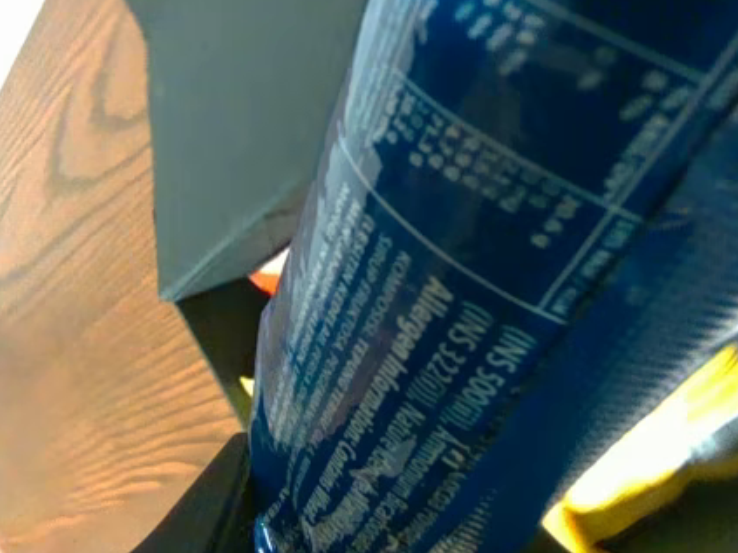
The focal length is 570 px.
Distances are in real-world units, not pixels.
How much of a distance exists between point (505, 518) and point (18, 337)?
1.921 ft

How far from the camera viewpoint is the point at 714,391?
18.6cm

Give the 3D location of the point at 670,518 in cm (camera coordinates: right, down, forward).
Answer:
(10.6, 8.5, 20.2)

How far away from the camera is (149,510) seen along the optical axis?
473 millimetres

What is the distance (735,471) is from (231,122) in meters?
0.23

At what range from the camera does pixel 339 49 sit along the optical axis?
0.645 ft

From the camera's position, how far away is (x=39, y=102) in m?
0.42

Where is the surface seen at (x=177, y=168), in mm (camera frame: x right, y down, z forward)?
(-94, -53, 274)

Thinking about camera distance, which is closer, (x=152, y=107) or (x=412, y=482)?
(x=412, y=482)

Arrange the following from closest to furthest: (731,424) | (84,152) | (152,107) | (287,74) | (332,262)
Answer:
1. (332,262)
2. (731,424)
3. (287,74)
4. (152,107)
5. (84,152)

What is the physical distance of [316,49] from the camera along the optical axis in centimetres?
20.8

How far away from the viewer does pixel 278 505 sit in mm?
73

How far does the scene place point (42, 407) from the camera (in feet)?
1.76

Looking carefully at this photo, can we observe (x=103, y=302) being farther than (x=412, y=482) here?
Yes

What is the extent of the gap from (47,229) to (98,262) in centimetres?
6.8

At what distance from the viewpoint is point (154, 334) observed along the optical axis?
1.340 feet

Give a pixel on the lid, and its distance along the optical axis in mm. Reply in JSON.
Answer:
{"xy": [250, 116], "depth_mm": 232}
